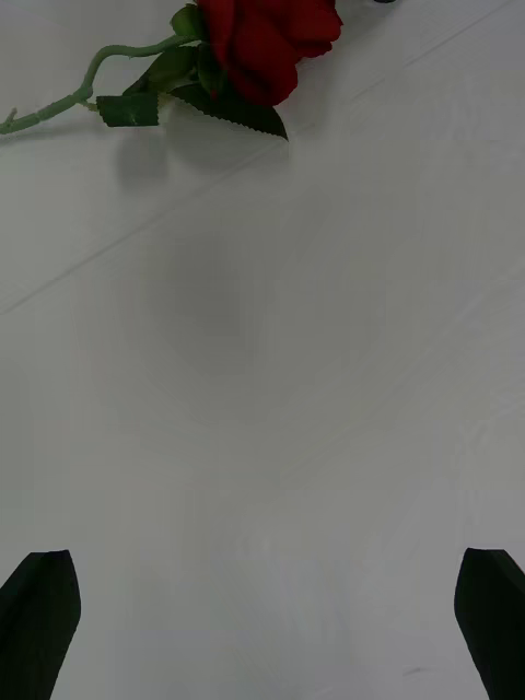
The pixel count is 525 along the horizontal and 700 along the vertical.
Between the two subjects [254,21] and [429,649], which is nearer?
[254,21]

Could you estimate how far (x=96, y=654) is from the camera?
271 millimetres

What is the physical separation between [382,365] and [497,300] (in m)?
0.064

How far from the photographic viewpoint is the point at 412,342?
0.724 ft

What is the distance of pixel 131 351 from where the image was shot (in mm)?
260

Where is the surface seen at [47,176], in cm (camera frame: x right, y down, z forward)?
(-13.3, -11.1, 27.1)

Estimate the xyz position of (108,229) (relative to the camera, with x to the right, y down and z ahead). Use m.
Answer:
(-0.090, -0.075, 0.261)

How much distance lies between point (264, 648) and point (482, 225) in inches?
10.17

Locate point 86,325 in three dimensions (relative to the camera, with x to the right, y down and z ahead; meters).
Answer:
(-0.106, -0.016, 0.267)

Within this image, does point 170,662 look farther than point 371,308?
Yes

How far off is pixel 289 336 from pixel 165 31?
0.194m

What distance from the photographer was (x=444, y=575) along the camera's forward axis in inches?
8.64

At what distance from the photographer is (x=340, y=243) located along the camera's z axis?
228mm

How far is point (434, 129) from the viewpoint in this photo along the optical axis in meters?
0.216

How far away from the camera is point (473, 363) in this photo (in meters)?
0.214

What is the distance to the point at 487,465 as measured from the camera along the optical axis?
0.213 meters

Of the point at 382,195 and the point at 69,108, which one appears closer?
the point at 382,195

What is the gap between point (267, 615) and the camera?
24.3cm

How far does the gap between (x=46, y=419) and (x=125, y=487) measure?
6.9cm

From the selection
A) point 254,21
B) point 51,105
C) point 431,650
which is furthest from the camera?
point 51,105

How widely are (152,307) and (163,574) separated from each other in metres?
0.161

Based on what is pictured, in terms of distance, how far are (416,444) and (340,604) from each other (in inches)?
3.85

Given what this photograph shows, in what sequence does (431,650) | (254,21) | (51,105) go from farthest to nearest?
(51,105)
(431,650)
(254,21)
